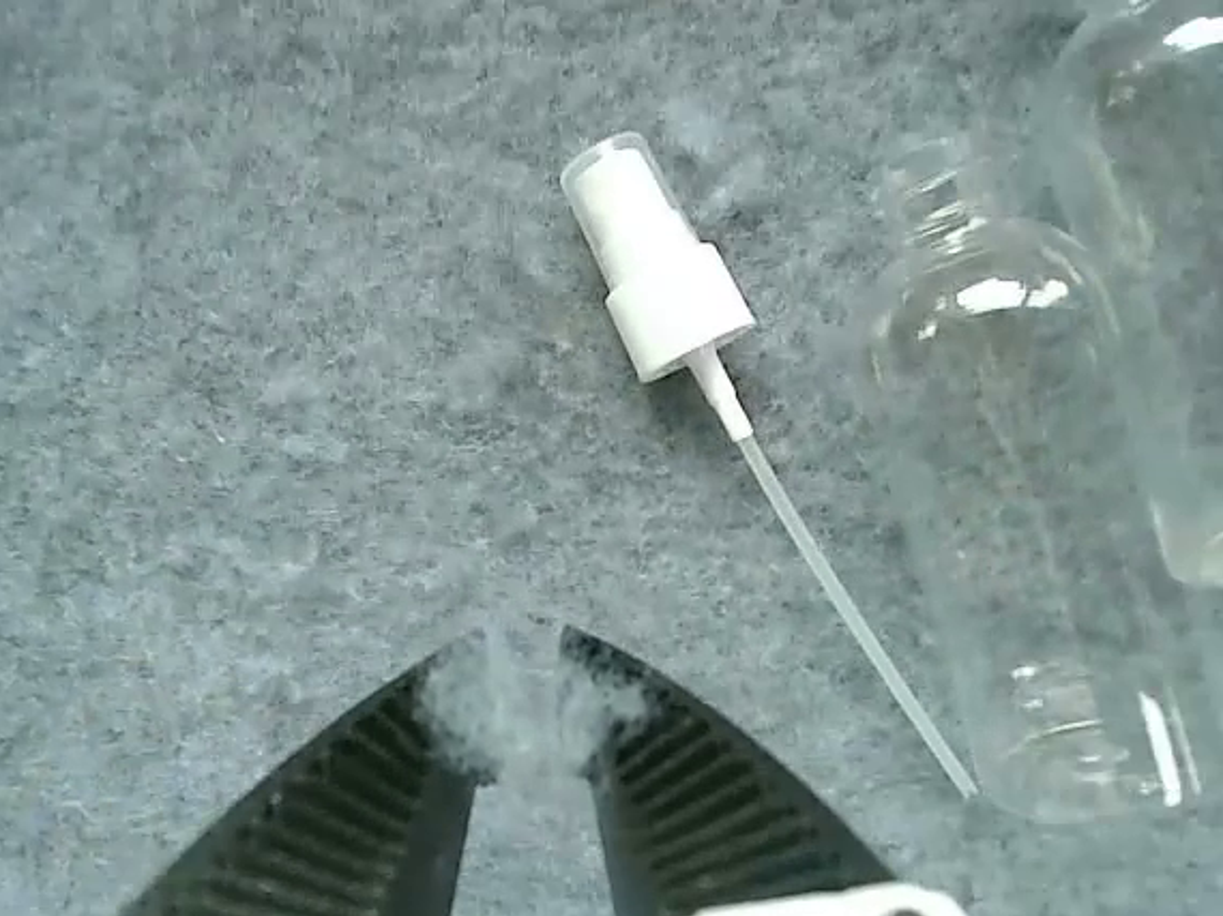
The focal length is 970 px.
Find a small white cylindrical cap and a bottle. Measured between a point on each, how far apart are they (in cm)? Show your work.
Small white cylindrical cap: at (676, 301), depth ≈ 16.8 cm
Bottle: at (1071, 642), depth ≈ 18.7 cm
Difference across the image ≈ 10.0 cm
Depth difference = 18.7 - 16.8 = 1.9 cm
Straight-line distance = √(difference across the image² + depth difference²) = √(10.0² + 1.9²) = 10.2 cm
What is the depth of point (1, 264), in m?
0.202
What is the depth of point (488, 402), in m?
0.194
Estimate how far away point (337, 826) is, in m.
0.099
